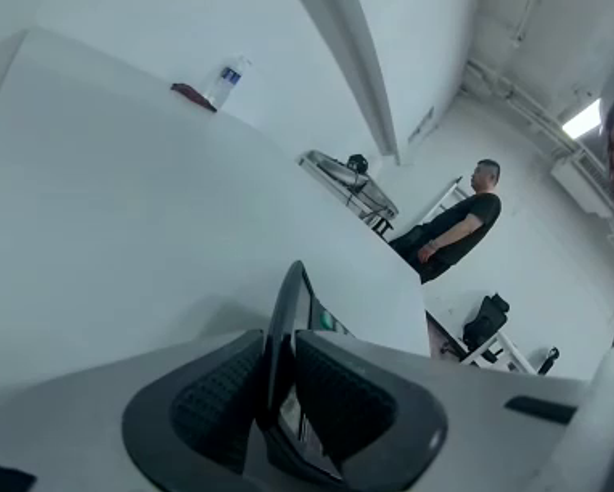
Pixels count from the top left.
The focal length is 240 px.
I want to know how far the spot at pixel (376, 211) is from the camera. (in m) Approximately 1.552 m
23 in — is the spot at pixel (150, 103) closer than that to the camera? Yes
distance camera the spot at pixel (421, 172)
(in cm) Approximately 316.5 cm
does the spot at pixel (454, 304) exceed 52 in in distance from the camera Yes
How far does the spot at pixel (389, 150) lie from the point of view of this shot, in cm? Approximately 269.2 cm
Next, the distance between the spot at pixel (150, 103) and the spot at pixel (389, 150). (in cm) Approximately 279.7 cm
